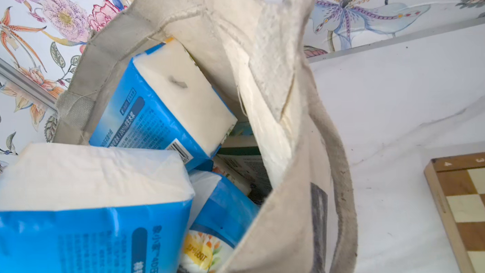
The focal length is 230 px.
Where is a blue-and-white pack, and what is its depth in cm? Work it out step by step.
Location: (165, 109)
Edges: (118, 84), (223, 139)
Span in the image = √((223 − 118)² + (139 − 84)²) = 119 px
Actual span ≈ 9.3 cm
Depth = focal length × actual span / span in the image = 230 × 9.3 / 119 = 18.0 cm
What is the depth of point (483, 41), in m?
0.317
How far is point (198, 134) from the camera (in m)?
0.172
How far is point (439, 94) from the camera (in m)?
0.313
